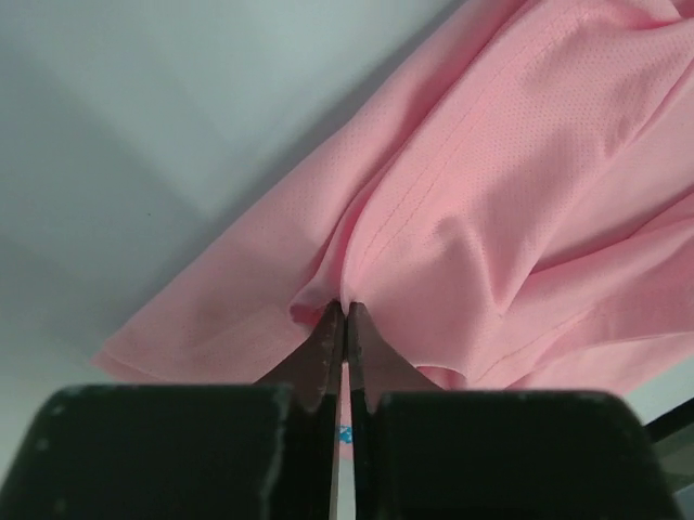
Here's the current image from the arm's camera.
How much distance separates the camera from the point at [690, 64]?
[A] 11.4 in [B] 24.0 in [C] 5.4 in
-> C
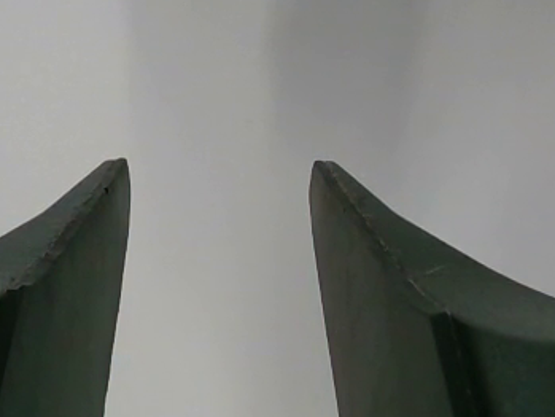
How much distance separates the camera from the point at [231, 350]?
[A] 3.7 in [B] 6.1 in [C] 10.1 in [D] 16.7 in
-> C
